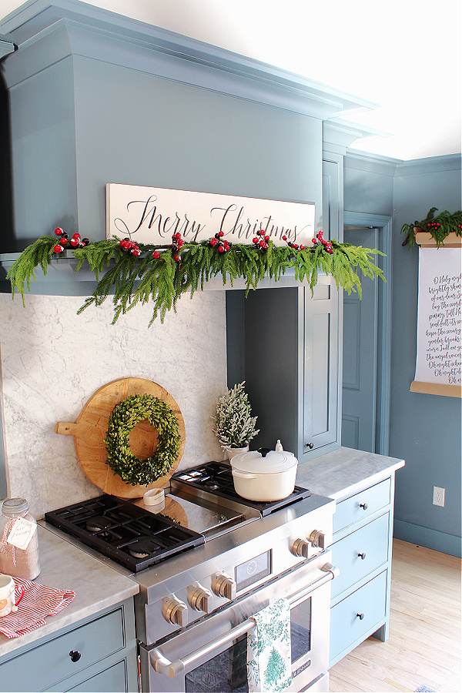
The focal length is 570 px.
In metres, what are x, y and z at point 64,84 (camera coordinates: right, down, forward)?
(-0.47, -0.74, 1.60)

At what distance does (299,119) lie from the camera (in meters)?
2.26

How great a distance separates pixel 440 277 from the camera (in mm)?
3475

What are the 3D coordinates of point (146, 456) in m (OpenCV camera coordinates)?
(-0.33, 0.43, 2.24)

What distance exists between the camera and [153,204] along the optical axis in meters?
1.78

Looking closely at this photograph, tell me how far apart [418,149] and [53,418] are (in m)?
2.56

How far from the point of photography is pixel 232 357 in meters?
2.69

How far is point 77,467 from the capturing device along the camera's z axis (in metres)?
2.09

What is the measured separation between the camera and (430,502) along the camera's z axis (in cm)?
367

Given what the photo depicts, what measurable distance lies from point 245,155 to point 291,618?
1694 millimetres

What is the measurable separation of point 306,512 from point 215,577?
1.58ft

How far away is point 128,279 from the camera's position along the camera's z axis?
5.45 feet

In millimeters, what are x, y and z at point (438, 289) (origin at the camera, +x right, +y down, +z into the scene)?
(1281, -349, 3494)

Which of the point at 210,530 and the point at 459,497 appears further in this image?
the point at 459,497

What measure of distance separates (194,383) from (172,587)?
1.03 m

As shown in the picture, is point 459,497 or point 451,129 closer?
point 451,129

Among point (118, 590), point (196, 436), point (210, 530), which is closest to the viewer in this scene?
point (118, 590)

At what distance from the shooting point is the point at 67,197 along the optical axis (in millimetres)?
1637

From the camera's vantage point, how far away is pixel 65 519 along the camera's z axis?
1929 millimetres

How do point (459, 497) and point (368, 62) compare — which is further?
point (459, 497)

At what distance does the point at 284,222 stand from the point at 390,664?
208cm

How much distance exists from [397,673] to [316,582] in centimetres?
88

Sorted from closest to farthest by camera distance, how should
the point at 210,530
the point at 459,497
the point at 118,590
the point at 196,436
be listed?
the point at 118,590 → the point at 210,530 → the point at 196,436 → the point at 459,497
